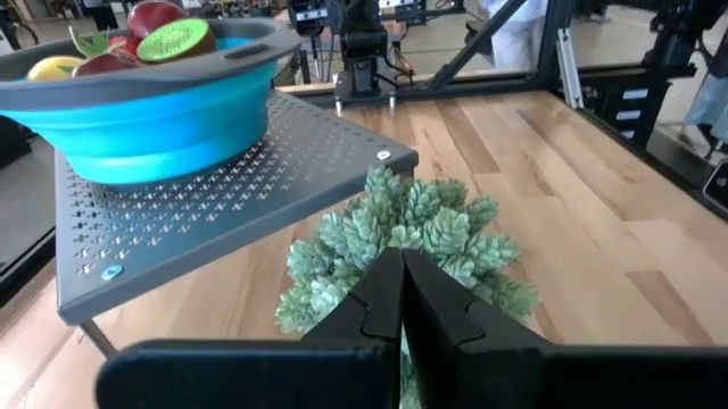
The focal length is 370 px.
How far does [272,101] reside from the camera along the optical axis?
405 millimetres

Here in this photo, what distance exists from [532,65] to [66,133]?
0.859 meters

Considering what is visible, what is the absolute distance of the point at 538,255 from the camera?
376 millimetres

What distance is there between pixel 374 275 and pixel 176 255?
0.152 meters

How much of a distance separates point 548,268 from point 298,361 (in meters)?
0.377

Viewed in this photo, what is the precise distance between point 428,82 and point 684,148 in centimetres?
287.6

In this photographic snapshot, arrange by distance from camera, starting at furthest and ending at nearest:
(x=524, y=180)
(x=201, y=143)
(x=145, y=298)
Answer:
(x=524, y=180), (x=145, y=298), (x=201, y=143)

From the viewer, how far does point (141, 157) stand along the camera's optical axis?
232mm

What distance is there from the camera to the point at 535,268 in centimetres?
36.1

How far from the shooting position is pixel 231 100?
0.235 m

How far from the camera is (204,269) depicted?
0.403m

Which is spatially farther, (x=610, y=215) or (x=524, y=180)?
(x=524, y=180)

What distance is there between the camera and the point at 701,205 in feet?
1.367

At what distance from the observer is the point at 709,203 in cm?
40.6

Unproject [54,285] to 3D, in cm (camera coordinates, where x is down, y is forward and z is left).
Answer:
(8.5, 39.9, 34.2)

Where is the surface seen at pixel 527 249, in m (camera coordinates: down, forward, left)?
(0.043, 0.384, -0.168)

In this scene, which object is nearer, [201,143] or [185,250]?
[185,250]
